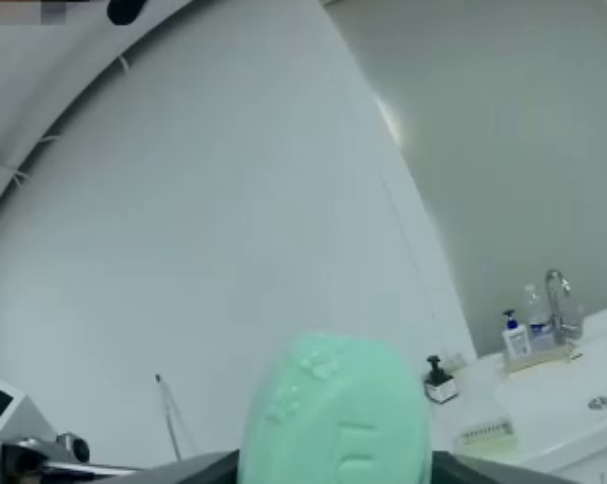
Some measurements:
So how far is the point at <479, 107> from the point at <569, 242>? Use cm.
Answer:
My estimate is 61.0 cm.
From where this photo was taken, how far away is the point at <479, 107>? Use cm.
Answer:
Depth: 102.7 cm.
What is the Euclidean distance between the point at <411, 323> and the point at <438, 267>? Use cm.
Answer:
Around 19.9 cm.
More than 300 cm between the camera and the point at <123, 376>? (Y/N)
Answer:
N.
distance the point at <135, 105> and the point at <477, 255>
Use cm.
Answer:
I get 165.5 cm.
